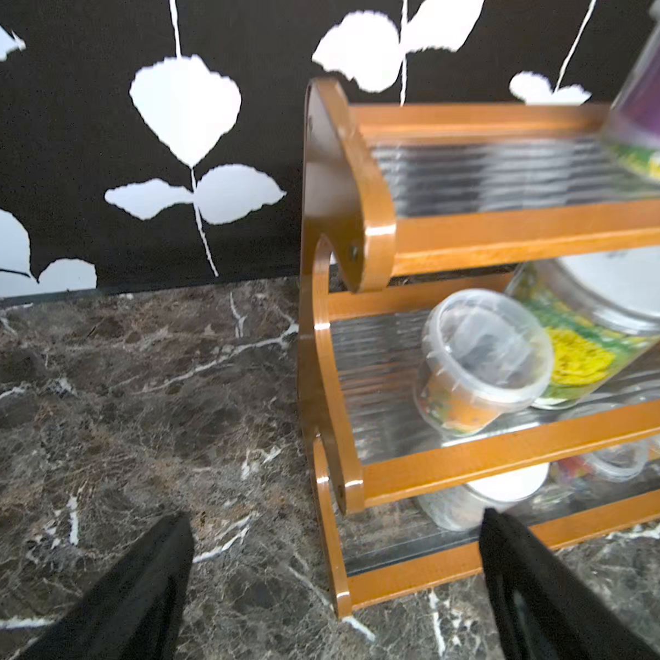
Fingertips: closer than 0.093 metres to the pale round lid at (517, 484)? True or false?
false
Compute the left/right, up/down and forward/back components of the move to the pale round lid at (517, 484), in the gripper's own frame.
right by 0.126 metres, down by 0.125 metres and forward by 0.120 metres
